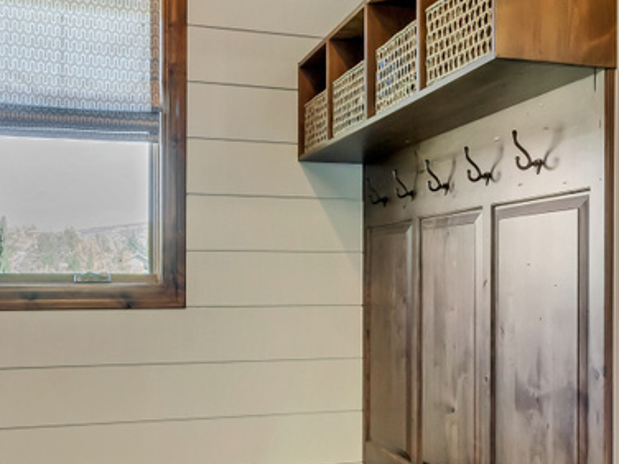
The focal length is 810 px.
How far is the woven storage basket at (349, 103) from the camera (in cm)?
252.0
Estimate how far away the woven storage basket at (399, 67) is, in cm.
215.0
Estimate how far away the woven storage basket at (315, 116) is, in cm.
284.8
